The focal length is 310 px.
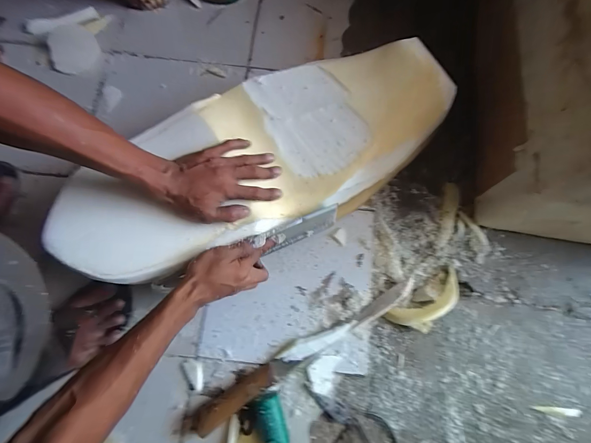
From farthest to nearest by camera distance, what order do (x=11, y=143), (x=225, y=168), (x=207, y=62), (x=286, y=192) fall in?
1. (x=207, y=62)
2. (x=286, y=192)
3. (x=225, y=168)
4. (x=11, y=143)

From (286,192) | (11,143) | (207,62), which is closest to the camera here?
(11,143)

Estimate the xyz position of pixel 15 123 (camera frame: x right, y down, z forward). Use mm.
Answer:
(-279, -98, 307)

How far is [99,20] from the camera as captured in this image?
2.197 ft

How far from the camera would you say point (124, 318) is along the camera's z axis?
1.710 feet

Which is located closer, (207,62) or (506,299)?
(506,299)

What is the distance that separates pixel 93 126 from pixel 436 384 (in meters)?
0.638

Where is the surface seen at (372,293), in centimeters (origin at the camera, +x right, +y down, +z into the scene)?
(13.9, 13.1, 55.7)

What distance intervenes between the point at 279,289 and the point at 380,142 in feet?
0.998

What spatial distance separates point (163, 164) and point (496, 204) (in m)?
0.535

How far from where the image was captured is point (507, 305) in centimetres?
56.2

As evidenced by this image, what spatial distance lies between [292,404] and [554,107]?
602mm

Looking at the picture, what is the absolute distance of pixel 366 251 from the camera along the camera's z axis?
1.897ft

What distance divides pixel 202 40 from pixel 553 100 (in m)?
0.657

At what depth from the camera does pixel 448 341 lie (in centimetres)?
54.6

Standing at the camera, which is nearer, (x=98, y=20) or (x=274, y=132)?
(x=274, y=132)

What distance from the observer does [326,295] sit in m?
0.554

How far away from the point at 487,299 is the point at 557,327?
0.411 feet

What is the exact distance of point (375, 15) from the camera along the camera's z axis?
694 mm

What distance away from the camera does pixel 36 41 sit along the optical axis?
660 mm

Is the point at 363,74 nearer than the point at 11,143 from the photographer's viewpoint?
No

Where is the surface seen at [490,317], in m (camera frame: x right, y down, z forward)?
(0.351, 0.173, 0.556)

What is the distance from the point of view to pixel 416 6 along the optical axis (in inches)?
26.84
